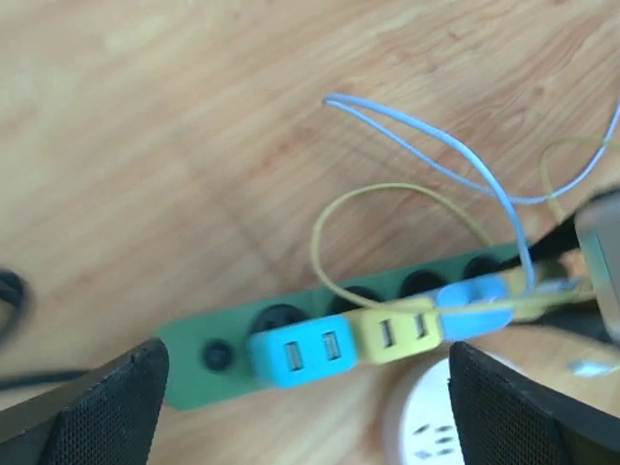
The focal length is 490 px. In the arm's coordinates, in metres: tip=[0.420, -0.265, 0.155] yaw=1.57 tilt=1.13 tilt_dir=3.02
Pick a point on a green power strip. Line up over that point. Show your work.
Green power strip: at (193, 387)
Where the gripper would land: (263, 379)
Gap right in the image: about -0.029 m
Gap up in the image: about -0.002 m
Image right, in the arm's axes = (cos(yaw), sin(yaw)) = (cos(1.57), sin(1.57)) = (0.001, 1.000)
Image up, in the arm's axes = (-sin(yaw), cos(yaw)) = (-1.000, 0.001)
Move = gap right * image right + gap up * image up = -0.029 * (0.001, 1.000) + (-0.002) * (-1.000, 0.001) = (0.002, -0.029) m
Goal = tip + move = (0.420, -0.265) + (0.002, -0.029) = (0.422, -0.294) m
Length of the move = sqrt(0.002^2 + (-0.029)^2) = 0.029 m
Lined up before moving (within 0.02 m)? 0.029 >= 0.02, so no
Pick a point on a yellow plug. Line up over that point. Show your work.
Yellow plug: at (387, 334)
Where the gripper would land: (263, 379)
Gap right in the image: about 0.056 m
Gap up in the image: about 0.022 m
Image right, in the arm's axes = (cos(yaw), sin(yaw)) = (cos(1.57), sin(1.57)) = (0.001, 1.000)
Image up, in the arm's axes = (-sin(yaw), cos(yaw)) = (-1.000, 0.001)
Move = gap right * image right + gap up * image up = 0.056 * (0.001, 1.000) + 0.022 * (-1.000, 0.001) = (-0.022, 0.056) m
Goal = tip + move = (0.420, -0.265) + (-0.022, 0.056) = (0.398, -0.209) m
Length of the move = sqrt((-0.022)^2 + 0.056^2) = 0.060 m
Lined up before moving (within 0.02 m)? 0.060 >= 0.02, so no
